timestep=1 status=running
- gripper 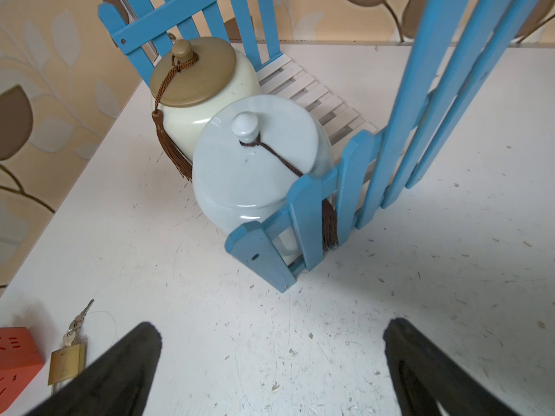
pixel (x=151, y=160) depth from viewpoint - 14 inches
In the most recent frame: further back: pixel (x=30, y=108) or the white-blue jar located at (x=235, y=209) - pixel (x=30, y=108)
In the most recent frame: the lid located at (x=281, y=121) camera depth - 7 inches
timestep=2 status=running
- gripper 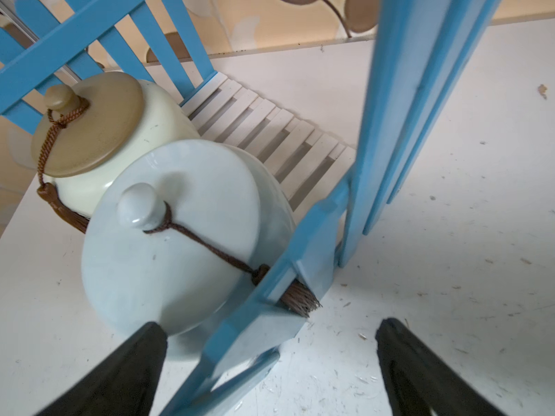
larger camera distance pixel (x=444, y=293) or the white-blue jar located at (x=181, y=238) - pixel (x=444, y=293)
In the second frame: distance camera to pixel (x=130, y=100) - 7 inches
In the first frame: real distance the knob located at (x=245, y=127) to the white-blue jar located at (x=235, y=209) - 2 inches
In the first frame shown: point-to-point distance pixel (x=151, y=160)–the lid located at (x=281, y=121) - 11 inches
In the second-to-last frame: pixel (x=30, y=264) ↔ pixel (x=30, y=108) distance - 9 inches
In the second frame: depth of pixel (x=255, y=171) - 5 inches
